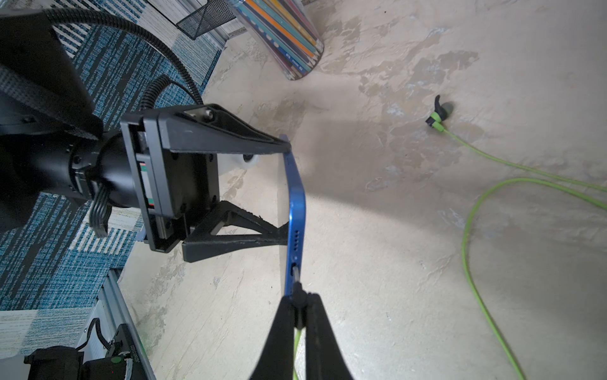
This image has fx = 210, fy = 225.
<question>Report the depth value at the spot at (486,82). Use m.</question>
<answer>0.213 meters</answer>
<question>How far is it from the spot at (486,82) over to the spot at (99,248) in m?</question>
<answer>0.868 meters</answer>
<question>Taking 0.3 meters as the threshold, is the spot at (141,148) beyond it from the camera? Yes or no?</question>
<answer>no</answer>
<question>Of the spot at (302,114) and the spot at (131,82), which has the smaller depth?</question>
<answer>the spot at (302,114)</answer>
<question>Distance of the spot at (99,248) from camera < 0.34 meters? Yes or no?</question>
<answer>no</answer>
<question>the spot at (443,243) or the spot at (324,91) nearer to camera</question>
<answer>the spot at (443,243)</answer>
<question>Calculate the distance from the spot at (302,114) to the spot at (324,91). Use m.</question>
<answer>0.047 meters</answer>
<question>Report the point-to-point distance between the spot at (131,82) and the spot at (141,148). Use m.</question>
<answer>0.592 meters</answer>
